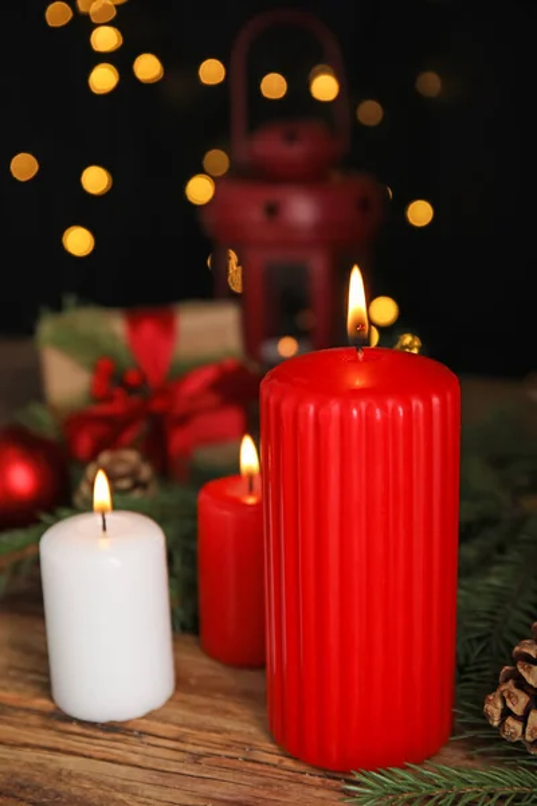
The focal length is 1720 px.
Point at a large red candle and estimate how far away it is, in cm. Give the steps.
Position in the image: (361, 556)
Edge pixels: (361, 766), (365, 319)
Span in the image = √((365 − 361)² + (766 − 319)²) = 447 px
Actual span ≈ 16.7 cm
Depth = focal length × actual span / span in the image = 1720 × 16.7 / 447 = 64.3 cm
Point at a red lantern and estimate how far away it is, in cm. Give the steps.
Position in the image: (290, 206)
Edge pixels: (285, 10), (312, 345)
Span in the image = √((312 − 285)² + (345 − 10)²) = 336 px
Actual span ≈ 19.2 cm
Depth = focal length × actual span / span in the image = 1720 × 19.2 / 336 = 98.3 cm
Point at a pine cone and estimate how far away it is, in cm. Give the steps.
Position in the image: (118, 476)
Edge pixels: (78, 486), (152, 468)
Span in the image = √((152 − 78)² + (486 − 468)²) = 76 px
Actual span ≈ 3.7 cm
Depth = focal length × actual span / span in the image = 1720 × 3.7 / 76 = 83.7 cm
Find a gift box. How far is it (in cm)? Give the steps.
Position in the image: (147, 379)
Edge pixels: (42, 374), (257, 387)
Span in the image = √((257 − 42)² + (387 − 374)²) = 215 px
Actual span ≈ 11.3 cm
Depth = focal length × actual span / span in the image = 1720 × 11.3 / 215 = 90.4 cm
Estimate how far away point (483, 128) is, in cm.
115.2
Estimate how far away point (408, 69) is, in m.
1.16
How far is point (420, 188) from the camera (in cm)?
118.4
